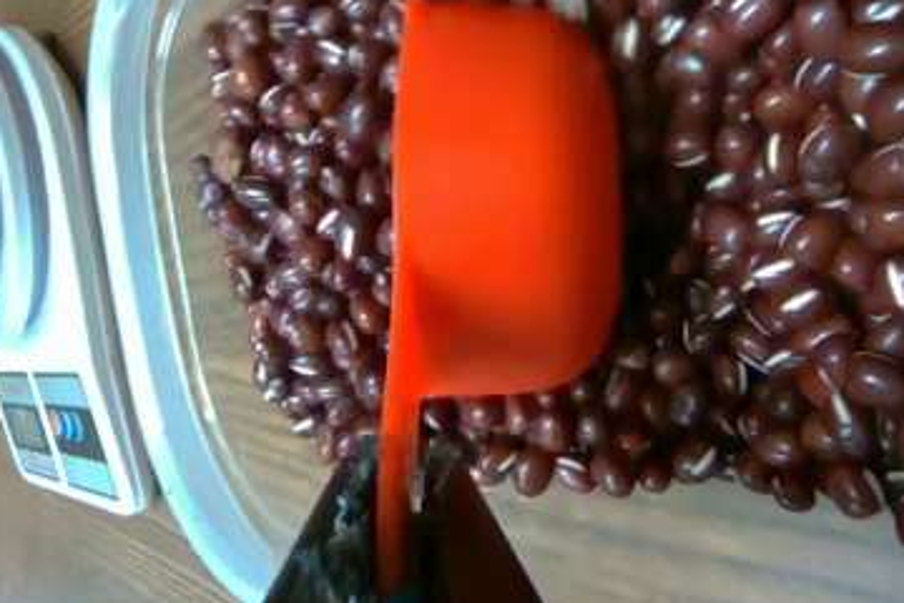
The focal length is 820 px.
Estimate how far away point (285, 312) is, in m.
0.136
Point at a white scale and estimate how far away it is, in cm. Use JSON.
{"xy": [46, 325], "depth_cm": 34.8}
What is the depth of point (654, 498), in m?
0.159
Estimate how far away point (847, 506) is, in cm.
9.5
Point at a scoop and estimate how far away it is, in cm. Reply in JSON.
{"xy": [505, 270], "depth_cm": 9.5}
